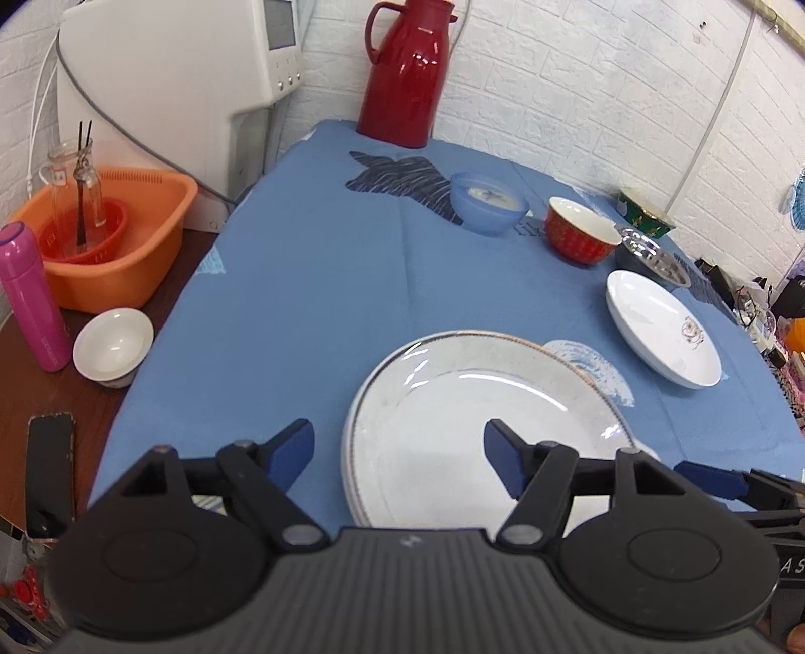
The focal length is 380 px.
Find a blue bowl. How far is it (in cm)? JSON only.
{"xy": [490, 208], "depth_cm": 39.7}
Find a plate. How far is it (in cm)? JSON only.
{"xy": [655, 323], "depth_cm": 40.5}
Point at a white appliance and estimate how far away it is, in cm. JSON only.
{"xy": [191, 76], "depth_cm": 38.8}
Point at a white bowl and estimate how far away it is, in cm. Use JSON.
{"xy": [110, 348], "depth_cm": 35.3}
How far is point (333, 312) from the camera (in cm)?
27.6
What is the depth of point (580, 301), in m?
0.390
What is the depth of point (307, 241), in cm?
33.0
